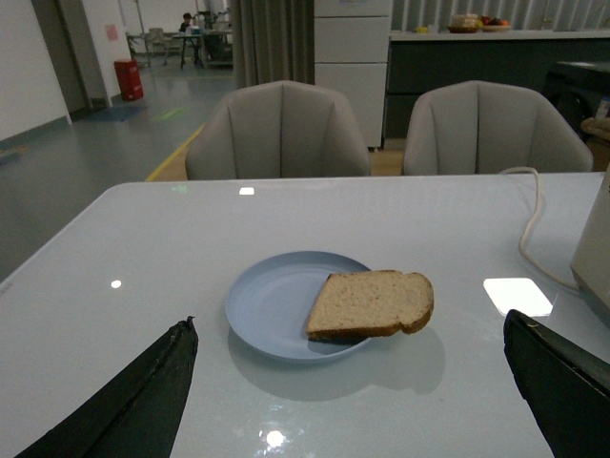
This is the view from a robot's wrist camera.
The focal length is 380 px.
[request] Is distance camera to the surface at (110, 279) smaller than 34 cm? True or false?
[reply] false
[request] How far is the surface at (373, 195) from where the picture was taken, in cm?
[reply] ~79.0 cm
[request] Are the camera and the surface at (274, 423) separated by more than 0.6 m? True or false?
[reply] false
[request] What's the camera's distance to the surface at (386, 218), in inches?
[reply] ~27.3 in
